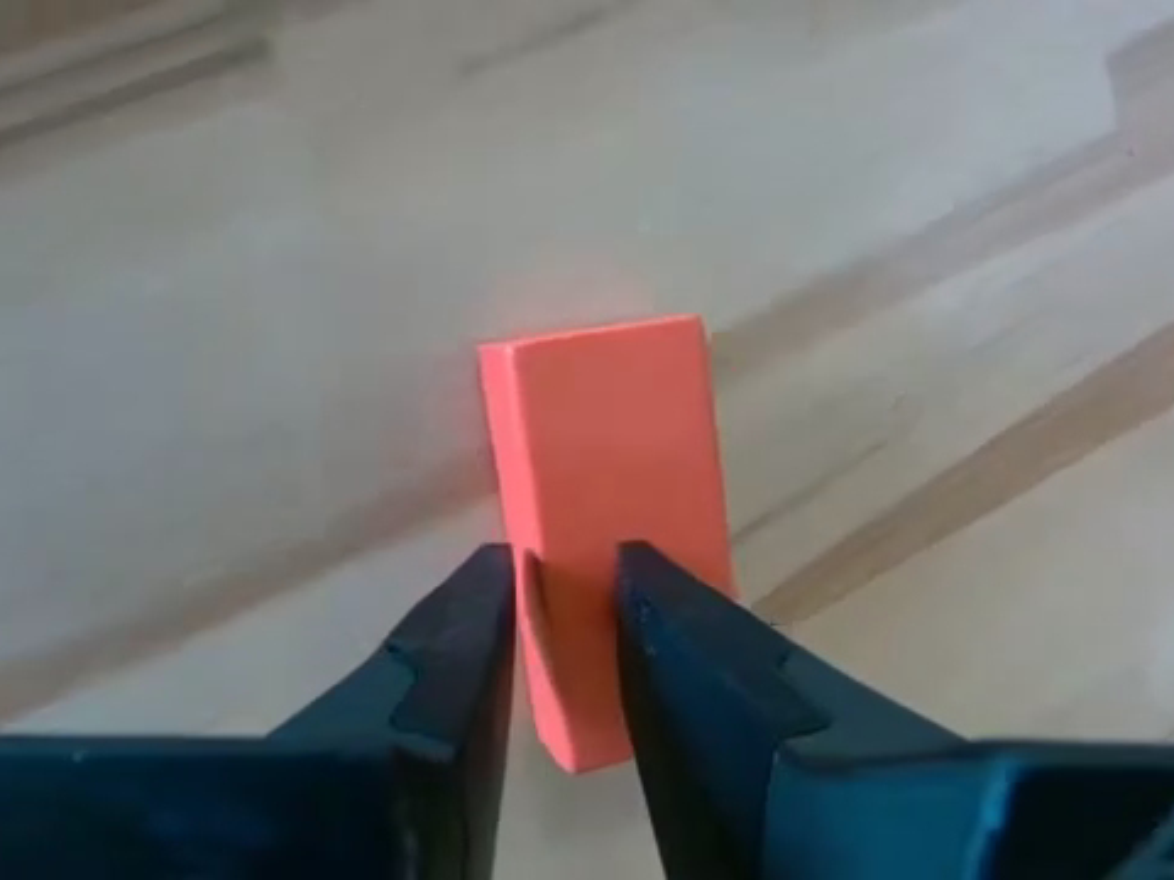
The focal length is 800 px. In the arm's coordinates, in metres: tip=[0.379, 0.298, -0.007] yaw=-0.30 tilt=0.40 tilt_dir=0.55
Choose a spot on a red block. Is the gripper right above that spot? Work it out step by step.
Red block: pixel (607, 490)
Where the gripper would land: (574, 584)
Offset right in the picture: about 0.001 m
Offset up in the picture: about 0.014 m
Picture right, in the arm's axes = (cos(yaw), sin(yaw)) = (cos(-0.30), sin(-0.30)) = (0.955, -0.296)
Picture up, in the arm's axes = (-sin(yaw), cos(yaw)) = (0.296, 0.955)
Move = offset right * picture right + offset up * picture up = 0.001 * (0.955, -0.296) + 0.014 * (0.296, 0.955) = (0.005, 0.013) m
Target = tip + move = (0.379, 0.298) + (0.005, 0.013) = (0.384, 0.311) m
Distance to move = sqrt(0.005^2 + 0.013^2) = 0.014 m
Lined up (within 0.02 m)? 0.014 < 0.02, so yes
